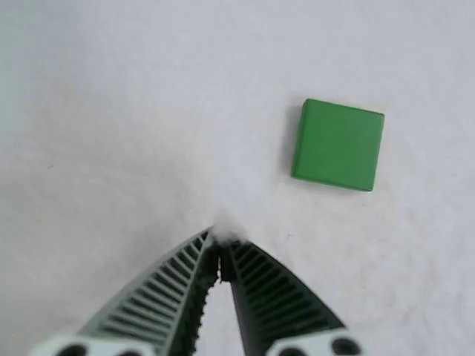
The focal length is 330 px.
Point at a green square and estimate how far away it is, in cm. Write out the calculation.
Position in the image: (339, 144)
Opposite edges: (297, 137), (379, 152)
Apparent size = sqrt((379 - 297)**2 + (152 - 137)**2) = 83 px
True size ~ 3.5 cm
Distance from the camera = focal length * true size / apparent size = 330 * 3.5 / 83 = 13.9 cm
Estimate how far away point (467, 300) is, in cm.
15.1
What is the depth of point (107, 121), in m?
0.15
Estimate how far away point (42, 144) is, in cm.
15.2
